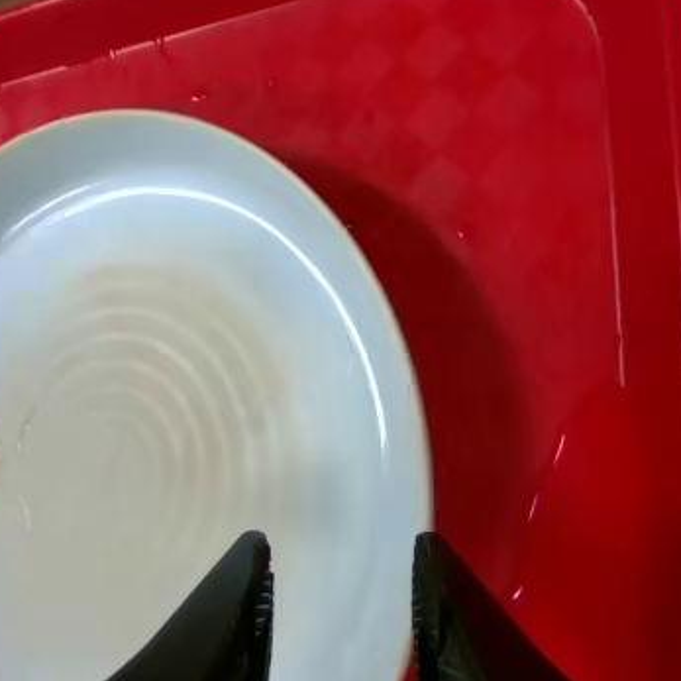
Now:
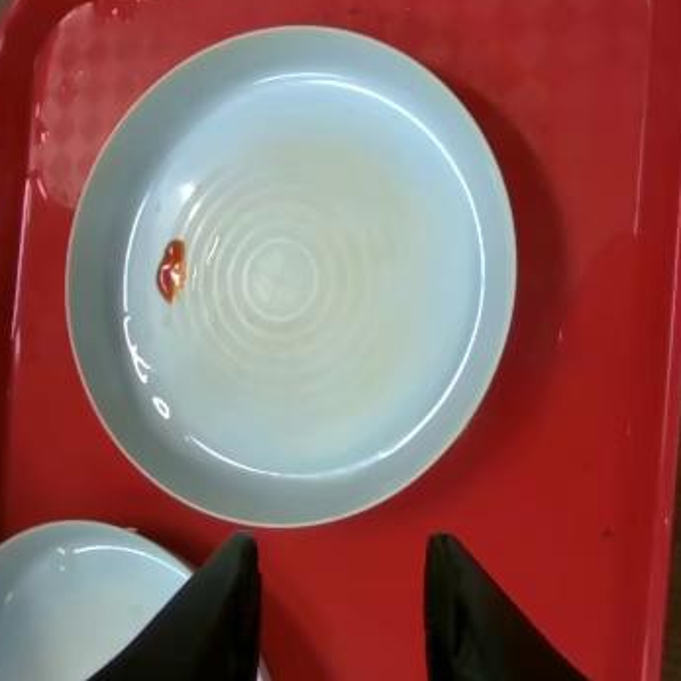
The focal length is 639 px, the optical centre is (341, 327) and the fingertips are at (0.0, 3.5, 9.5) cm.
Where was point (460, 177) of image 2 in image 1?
[341, 308]
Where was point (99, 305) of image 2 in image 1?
out of view
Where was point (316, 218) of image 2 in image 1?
[158, 377]
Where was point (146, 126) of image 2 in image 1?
out of view
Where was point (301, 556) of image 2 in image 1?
out of view
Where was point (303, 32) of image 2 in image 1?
[114, 119]
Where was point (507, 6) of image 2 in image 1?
[400, 66]
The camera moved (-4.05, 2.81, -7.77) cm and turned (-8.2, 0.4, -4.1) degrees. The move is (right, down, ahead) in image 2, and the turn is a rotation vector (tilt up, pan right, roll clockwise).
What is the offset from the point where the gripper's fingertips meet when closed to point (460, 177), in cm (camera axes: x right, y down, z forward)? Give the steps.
In image 1: (341, 308)
Lens distortion: small
Without the rotation = (341, 308) rotated by (8.2, -0.4, 4.1) degrees = (341, 215)
Parallax in x = 341 - 460 = -119 px
Pixels from centre = 341 - 341 = 0 px
Depth = (focal length * move right - pixels from centre * move ahead) / parallax = (639 * (-4.05) - 0 * (-7.77)) / (-119) = (-2587.95 - 0) / (-119) = -2587.95 / (-119) = 21.7 cm
Right of the camera = (x - centre x) * depth / focal length = (460 - 341) * 21.7 / 639 = 4.0 cm
Down from the camera = (y - centre y) * depth / focal length = (177 - 327) * 21.7 / 639 = -5.1 cm
From the fingertips = (right, down, depth) - fingertips = (4.0, -5.1, 21.7) - (0.0, 3.5, 9.5) = (4.0, -8.6, 12.2) cm
Is that point where the fingertips would close? no
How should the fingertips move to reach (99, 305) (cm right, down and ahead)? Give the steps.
In image 1: out of view, so can't triangulate
Depth: about 27.3 cm
Right of the camera = (x - centre x) * depth / focal length = (99 - 341) * 27.3 / 639 = -10.3 cm
Down from the camera = (y - centre y) * depth / focal length = (305 - 327) * 27.3 / 639 = -0.9 cm
From the fingertips = (right, down, depth) - fingertips = (-10.3, -0.9, 27.3) - (0.0, 3.5, 9.5) = (-10.3, -4.4, 17.8) cm
Is that point where the fingertips would close? no
